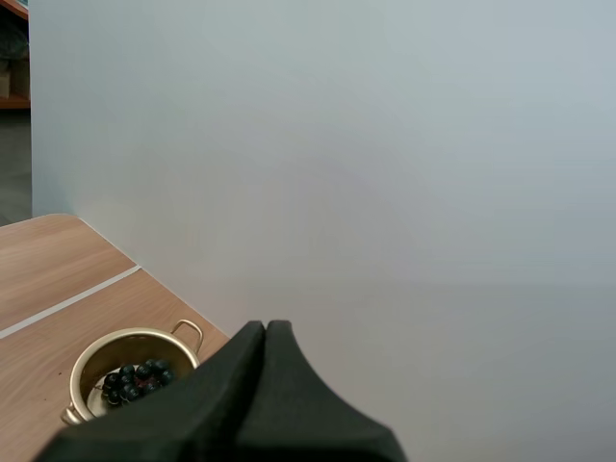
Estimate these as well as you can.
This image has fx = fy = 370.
How far would I have to move to get from the open pot @ (92, 350) to the spot at pixel (205, 270) in a straight line? Report lengths in millimeters.
=> 221 mm.
For the open pot @ (92, 350) and the spot at pixel (205, 270), whose distance to the camera is larger?
=> The spot at pixel (205, 270).
does the camera sit more than 200 mm from the spot at pixel (461, 146)
Yes or no?
=> Yes.
Estimate the camera's range to the spot at pixel (316, 359). Report lengths in millimeters.
=> 626 mm.
From where the camera is, is the spot at pixel (150, 284) the more distant one compared to the spot at pixel (412, 176)? Yes or no?
=> Yes.
what is distance of the spot at pixel (521, 307) to the camera
Report lengths in millimeters.
=> 452 mm.
Find the distance between the spot at pixel (435, 225) and the camera. Report lengths in millimeters.
=> 464 mm.
